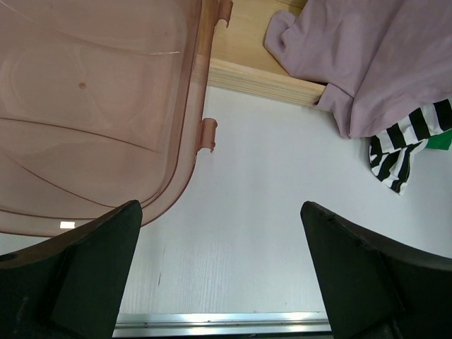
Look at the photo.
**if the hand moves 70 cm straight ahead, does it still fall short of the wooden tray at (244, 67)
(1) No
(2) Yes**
1

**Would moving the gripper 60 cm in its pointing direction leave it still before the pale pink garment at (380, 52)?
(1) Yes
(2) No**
2

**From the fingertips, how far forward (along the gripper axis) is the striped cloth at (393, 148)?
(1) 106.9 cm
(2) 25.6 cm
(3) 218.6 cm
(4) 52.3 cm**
2

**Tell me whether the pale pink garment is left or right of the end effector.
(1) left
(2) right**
2

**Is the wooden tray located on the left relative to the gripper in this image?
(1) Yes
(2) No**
2

